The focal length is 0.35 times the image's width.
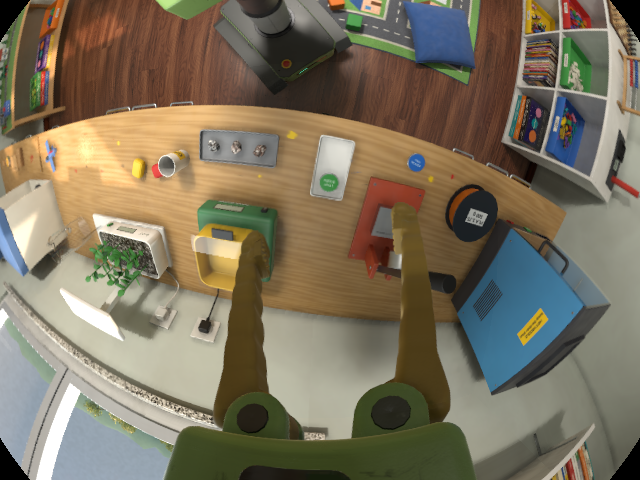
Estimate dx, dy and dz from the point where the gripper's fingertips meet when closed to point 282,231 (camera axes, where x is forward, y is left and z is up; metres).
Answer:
(0.434, 0.108, 0.016)

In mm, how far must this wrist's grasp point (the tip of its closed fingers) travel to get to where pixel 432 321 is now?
118

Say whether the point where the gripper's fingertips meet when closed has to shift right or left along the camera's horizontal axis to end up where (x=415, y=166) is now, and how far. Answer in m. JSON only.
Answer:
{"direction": "right", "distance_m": 0.225}

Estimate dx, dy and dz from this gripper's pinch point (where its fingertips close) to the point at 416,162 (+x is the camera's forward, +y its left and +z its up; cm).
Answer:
(31.8, -22.6, 17.9)

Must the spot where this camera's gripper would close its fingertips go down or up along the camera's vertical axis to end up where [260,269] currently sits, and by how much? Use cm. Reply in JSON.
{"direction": "down", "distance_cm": 2.6}

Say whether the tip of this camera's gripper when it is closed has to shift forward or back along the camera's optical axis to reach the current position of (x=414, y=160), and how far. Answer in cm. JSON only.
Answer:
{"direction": "forward", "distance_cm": 31.6}

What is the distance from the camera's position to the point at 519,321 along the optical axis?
1.328 ft

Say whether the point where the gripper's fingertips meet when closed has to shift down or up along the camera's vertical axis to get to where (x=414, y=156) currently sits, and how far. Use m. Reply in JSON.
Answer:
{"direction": "up", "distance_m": 0.192}

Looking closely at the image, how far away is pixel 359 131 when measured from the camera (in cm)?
46.5

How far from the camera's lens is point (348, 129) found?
0.463 meters

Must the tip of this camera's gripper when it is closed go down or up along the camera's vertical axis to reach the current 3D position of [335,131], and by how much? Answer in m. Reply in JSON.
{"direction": "up", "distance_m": 0.235}

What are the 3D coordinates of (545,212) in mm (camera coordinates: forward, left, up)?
(539, -836, 102)

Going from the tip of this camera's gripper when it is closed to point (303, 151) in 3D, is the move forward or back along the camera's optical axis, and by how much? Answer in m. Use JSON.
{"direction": "forward", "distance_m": 0.319}

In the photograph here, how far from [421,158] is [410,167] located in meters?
0.036

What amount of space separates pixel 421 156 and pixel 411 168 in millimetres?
40

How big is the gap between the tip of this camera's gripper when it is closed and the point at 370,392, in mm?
134

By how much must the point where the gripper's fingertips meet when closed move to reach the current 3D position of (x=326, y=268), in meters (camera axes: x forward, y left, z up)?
(0.500, -0.013, -0.092)

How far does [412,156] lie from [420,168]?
0.038 meters

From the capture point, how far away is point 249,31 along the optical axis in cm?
71.9

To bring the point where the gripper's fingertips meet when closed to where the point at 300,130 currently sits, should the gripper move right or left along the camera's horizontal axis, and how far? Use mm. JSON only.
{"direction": "left", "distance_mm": 50}
